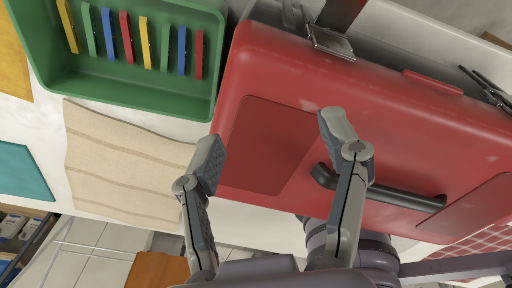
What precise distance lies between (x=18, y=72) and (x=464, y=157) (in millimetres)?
630

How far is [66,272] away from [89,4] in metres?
2.321

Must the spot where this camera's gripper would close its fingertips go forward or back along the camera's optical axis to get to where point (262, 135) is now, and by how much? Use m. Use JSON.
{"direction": "forward", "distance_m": 0.103}

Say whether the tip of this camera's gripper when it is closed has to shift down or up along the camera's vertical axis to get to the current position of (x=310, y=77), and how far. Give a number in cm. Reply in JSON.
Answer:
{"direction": "up", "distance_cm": 5.3}

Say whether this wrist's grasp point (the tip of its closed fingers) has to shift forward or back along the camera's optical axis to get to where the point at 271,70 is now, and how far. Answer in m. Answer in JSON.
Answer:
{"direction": "forward", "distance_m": 0.060}

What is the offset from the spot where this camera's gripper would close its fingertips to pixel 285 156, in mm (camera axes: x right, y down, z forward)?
(23, 12, 122)

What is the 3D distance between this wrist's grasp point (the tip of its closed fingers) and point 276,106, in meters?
0.087

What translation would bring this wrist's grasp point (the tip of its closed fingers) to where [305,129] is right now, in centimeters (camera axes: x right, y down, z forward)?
(3.9, -1.4, 9.6)

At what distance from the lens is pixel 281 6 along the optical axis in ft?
0.975

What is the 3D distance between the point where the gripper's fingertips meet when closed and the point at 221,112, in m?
0.104

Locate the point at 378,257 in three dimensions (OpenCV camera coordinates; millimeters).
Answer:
(203, 188, 406)

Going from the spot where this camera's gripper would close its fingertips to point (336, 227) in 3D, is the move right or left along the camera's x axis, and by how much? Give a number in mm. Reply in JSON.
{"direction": "right", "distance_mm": 16}

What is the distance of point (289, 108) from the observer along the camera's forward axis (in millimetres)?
210

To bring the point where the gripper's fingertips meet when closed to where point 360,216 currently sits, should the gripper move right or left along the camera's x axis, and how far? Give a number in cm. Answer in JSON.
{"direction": "right", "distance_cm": 2.7}

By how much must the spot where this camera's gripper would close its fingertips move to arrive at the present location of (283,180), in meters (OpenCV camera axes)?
(0.024, 0.041, 0.149)

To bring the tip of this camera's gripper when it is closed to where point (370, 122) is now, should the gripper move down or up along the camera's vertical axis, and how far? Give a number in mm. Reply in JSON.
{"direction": "up", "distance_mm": 20}

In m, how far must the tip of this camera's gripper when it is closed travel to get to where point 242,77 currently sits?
0.086

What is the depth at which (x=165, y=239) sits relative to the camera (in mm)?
2680

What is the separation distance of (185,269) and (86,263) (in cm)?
159.6

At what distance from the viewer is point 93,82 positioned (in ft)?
1.258
